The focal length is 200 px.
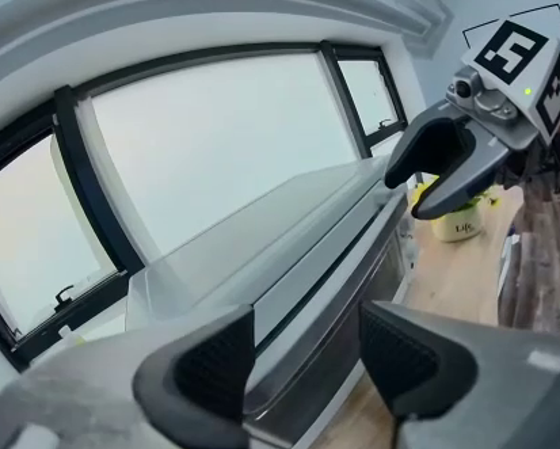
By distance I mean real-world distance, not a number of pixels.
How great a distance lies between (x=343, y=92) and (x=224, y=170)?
102.7 centimetres

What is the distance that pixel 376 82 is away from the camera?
1.473 m

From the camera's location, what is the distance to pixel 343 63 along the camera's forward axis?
1.271 metres

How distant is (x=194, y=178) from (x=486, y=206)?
1150mm

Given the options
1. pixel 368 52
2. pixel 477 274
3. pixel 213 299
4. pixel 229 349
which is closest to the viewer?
pixel 229 349

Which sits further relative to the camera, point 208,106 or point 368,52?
point 368,52

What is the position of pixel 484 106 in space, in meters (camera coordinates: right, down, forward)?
(0.174, -0.098, 0.107)

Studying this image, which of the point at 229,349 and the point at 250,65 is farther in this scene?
the point at 250,65

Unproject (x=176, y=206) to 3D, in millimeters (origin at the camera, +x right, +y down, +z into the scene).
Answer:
(-509, -79, 968)

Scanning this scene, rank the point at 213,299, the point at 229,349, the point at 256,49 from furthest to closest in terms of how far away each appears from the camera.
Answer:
the point at 256,49 > the point at 213,299 > the point at 229,349

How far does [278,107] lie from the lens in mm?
1122

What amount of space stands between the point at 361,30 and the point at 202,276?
176.4cm

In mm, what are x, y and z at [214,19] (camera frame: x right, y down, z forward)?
(-310, -865, 622)

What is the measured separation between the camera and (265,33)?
84.7cm

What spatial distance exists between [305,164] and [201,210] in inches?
27.25

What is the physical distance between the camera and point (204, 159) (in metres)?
0.988

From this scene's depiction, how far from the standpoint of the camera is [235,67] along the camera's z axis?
3.138ft

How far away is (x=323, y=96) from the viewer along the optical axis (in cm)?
126.6

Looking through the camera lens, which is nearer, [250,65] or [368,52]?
[250,65]

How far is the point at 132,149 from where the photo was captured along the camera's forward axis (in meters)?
0.826

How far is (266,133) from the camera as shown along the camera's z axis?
1114 millimetres

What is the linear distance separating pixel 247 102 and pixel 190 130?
1.177 ft

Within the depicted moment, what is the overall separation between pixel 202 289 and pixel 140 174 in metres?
0.963
